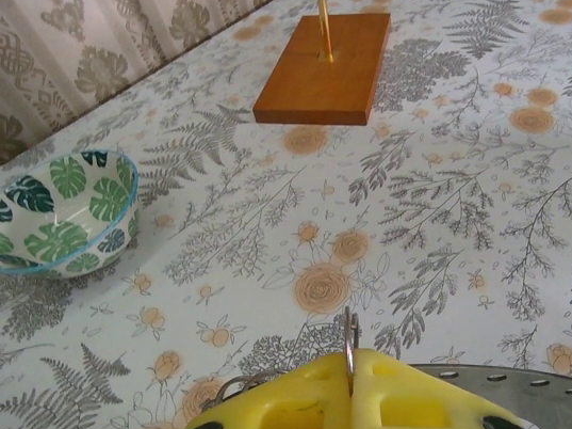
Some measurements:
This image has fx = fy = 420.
1. gripper-frame offset to the smooth wooden block?
Left: 1.6 in; up: 0.1 in; forward: 15.2 in
2. How far in front of the tool tip does the bowl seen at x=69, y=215 sit along the approach axis, ignoring sideways offset?
Roughly 10.1 in
3. Lateral shift needed to align the end effector with the bowl?
Left: 9.6 in
